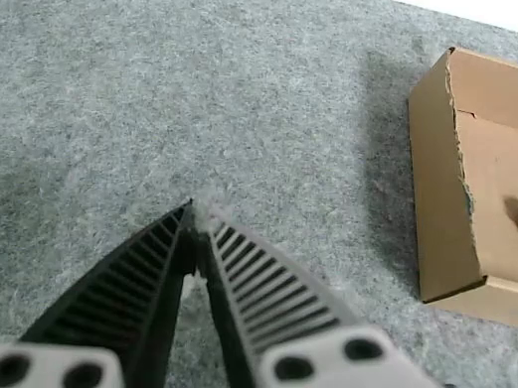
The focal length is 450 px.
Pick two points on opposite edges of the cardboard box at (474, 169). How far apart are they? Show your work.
True size ~ 15.4 cm
Edges: (474, 53), (474, 315)
Size in pixels = 315 - 53 = 262 px
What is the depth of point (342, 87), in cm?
31.5
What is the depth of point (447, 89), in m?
0.265
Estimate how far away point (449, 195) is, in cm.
23.9
